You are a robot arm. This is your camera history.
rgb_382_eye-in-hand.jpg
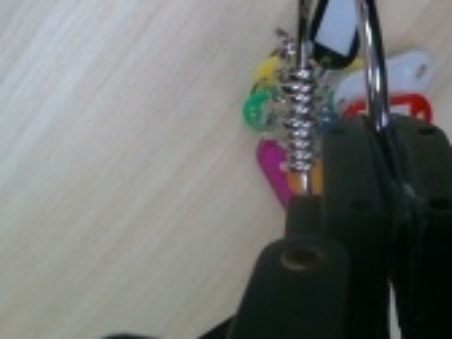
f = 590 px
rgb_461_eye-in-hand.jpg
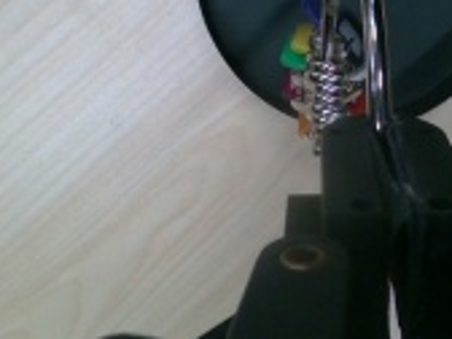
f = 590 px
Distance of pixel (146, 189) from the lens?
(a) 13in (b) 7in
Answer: (a)
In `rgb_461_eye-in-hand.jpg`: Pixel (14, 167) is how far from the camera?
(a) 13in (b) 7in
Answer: (a)
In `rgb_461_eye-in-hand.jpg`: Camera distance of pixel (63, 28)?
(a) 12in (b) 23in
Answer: (a)
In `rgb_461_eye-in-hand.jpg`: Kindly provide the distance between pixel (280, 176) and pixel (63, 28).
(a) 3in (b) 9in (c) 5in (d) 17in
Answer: (c)
